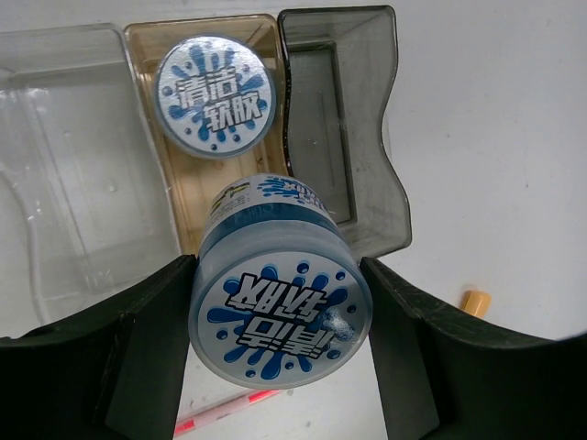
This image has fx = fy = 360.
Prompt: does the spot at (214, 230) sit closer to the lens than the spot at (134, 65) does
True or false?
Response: True

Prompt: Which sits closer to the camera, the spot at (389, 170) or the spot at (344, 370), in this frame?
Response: spot at (389, 170)

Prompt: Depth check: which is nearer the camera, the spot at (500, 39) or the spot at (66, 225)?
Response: spot at (66, 225)

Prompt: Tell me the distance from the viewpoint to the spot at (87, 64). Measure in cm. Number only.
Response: 22.3

